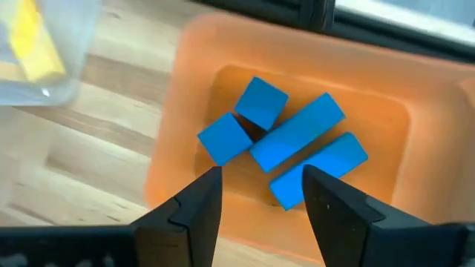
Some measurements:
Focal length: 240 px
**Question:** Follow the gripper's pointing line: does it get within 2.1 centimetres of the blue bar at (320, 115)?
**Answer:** No.

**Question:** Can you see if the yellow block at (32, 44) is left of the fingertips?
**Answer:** Yes.

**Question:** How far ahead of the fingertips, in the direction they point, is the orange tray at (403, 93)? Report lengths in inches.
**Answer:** 4.0

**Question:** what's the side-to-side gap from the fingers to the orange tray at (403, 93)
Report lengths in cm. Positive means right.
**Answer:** 12.2

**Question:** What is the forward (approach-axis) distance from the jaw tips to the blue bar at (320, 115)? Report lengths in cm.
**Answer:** 8.8

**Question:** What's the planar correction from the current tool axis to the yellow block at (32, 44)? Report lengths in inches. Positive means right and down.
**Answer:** -7.6, -2.2

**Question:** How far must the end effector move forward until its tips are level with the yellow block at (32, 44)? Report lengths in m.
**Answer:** 0.125

